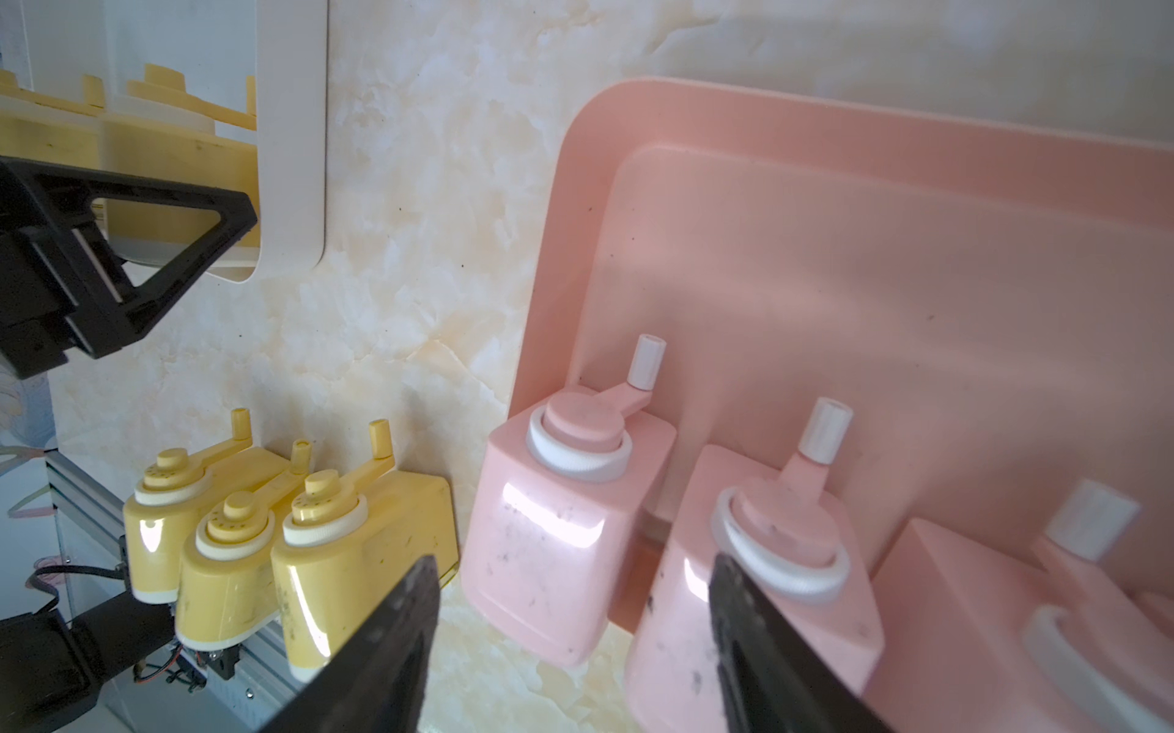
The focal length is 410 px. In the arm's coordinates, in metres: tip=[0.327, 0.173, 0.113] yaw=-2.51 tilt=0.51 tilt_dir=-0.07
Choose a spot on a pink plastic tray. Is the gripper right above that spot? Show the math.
Pink plastic tray: at (890, 159)
Spot straight below the gripper: (609, 530)
Error right in the image ≈ 0.071 m
Error up in the image ≈ 0.102 m
Image right, in the arm's axes = (cos(yaw), sin(yaw)) = (cos(-2.51), sin(-2.51)) = (-0.807, -0.590)
Image up, in the arm's axes = (-sin(yaw), cos(yaw)) = (0.590, -0.807)
Move = error right * image right + error up * image up = 0.071 * (-0.807, -0.590) + 0.102 * (0.590, -0.807) = (0.003, -0.124) m
Target = tip + move = (0.327, 0.173) + (0.003, -0.124) = (0.330, 0.049) m
Distance to move = sqrt(0.003^2 + (-0.124)^2) = 0.124 m
Lined up (within 0.02 m)? 0.124 >= 0.02, so no
